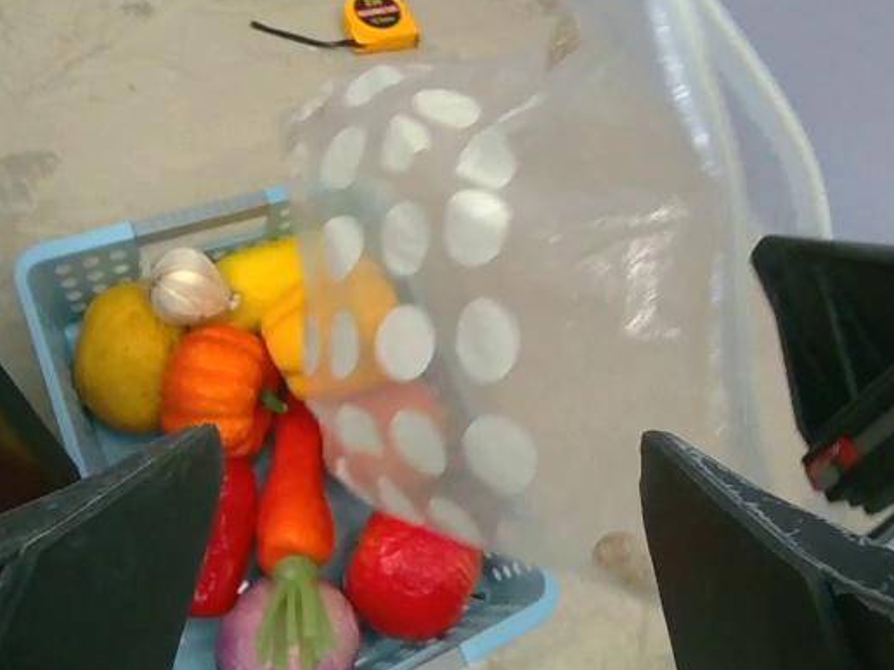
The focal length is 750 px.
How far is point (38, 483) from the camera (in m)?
0.314
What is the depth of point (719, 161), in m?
0.227
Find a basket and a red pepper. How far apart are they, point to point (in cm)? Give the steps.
Basket: pixel (90, 260), depth ≈ 42.5 cm
Red pepper: pixel (238, 528), depth ≈ 40.1 cm
Offset in the image plane ≈ 17.3 cm
Depth offset = 42.5 − 40.1 = 2.4 cm
Distance = √(offset in the image plane² + depth offset²) = √(17.3² + 2.4²) = 17.5 cm
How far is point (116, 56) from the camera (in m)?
0.564
